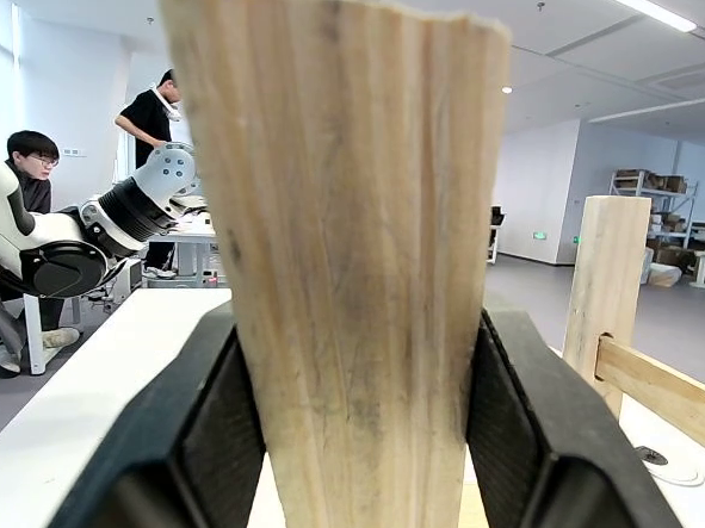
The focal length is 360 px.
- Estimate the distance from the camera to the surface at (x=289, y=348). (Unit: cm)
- about 6.5 cm
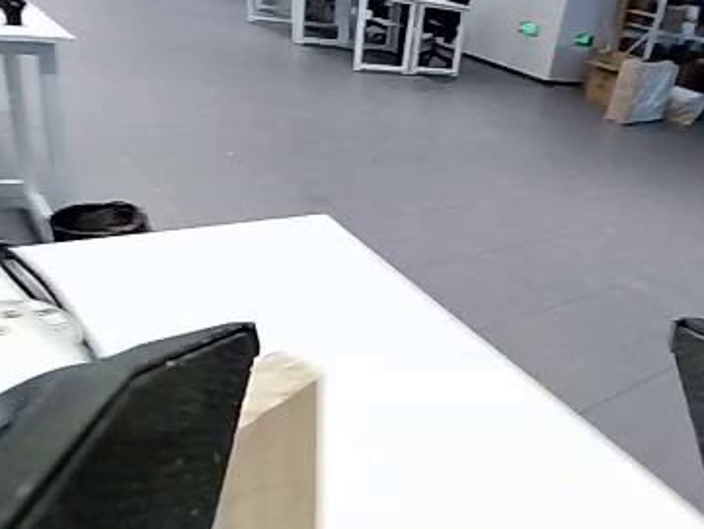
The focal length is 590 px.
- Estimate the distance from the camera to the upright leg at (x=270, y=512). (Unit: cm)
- about 15.3 cm
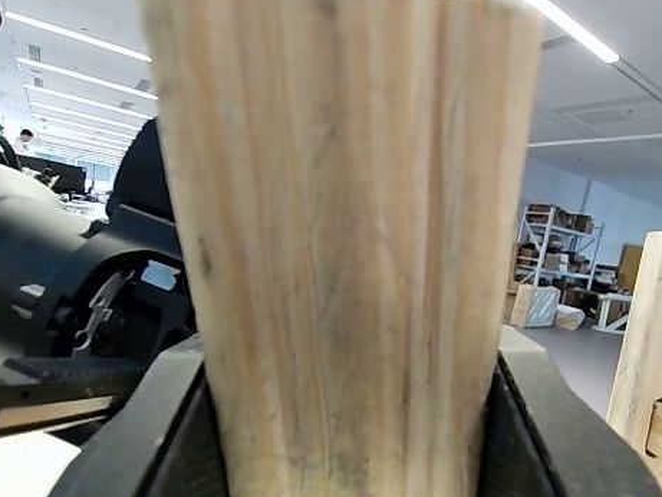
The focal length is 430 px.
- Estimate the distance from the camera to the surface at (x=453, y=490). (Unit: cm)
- about 6.8 cm
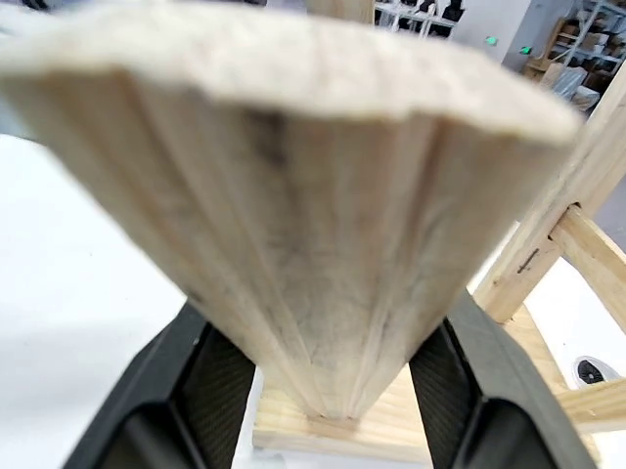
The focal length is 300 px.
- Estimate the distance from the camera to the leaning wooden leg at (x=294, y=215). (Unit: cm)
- about 3.5 cm
